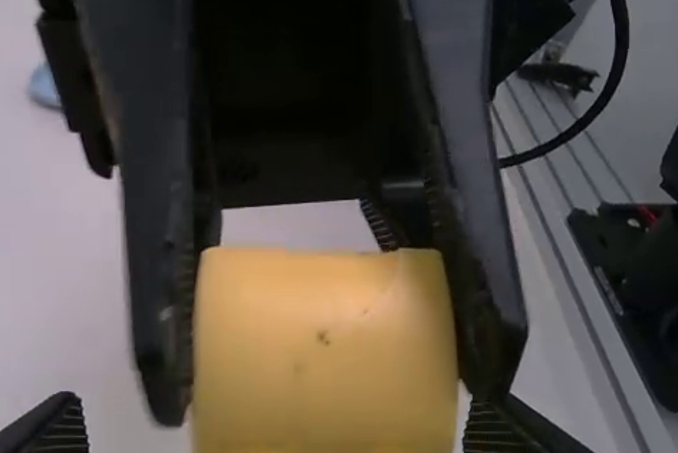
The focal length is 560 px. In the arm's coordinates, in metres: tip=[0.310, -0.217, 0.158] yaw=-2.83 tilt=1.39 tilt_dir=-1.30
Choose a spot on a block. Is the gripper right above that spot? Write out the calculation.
Block: at (323, 363)
Spot straight below the gripper: (278, 419)
Offset right in the picture ≈ -0.001 m
Offset up in the picture ≈ -0.014 m (measured parallel to the ground, though from here the point appears above the landing spot)
Picture right, in the arm's axes = (cos(yaw), sin(yaw)) = (cos(-2.83), sin(-2.83)) = (-0.952, -0.307)
Picture up, in the arm's axes = (-sin(yaw), cos(yaw)) = (0.307, -0.952)
Move = offset right × picture right + offset up × picture up = -0.001 × (-0.952, -0.307) + (-0.014) × (0.307, -0.952) = (-0.003, 0.014) m
Goal = tip + move = (0.310, -0.217) + (-0.003, 0.014) = (0.307, -0.203) m
Length of the move = √((-0.003)² + 0.014²) = 0.014 m
Lined up (within 0.02 m)? 0.014 < 0.02, so yes
